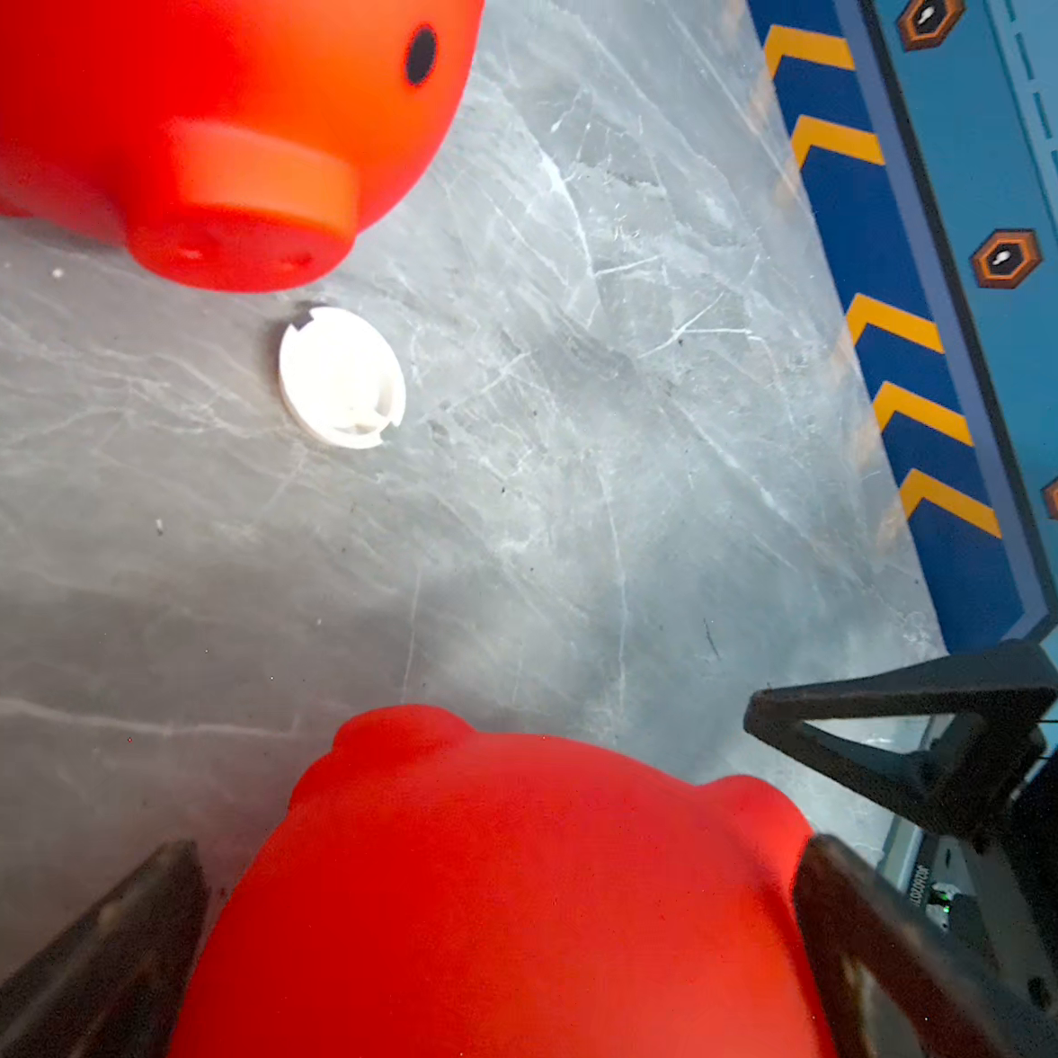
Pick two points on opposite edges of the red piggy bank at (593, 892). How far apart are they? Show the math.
Real span ≈ 8.1 cm
Endpoints: (233, 892), (788, 892)
Span in the image = 788 - 233 = 555 px
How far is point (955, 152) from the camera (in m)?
0.508
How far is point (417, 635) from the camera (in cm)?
16.8
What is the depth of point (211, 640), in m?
0.132
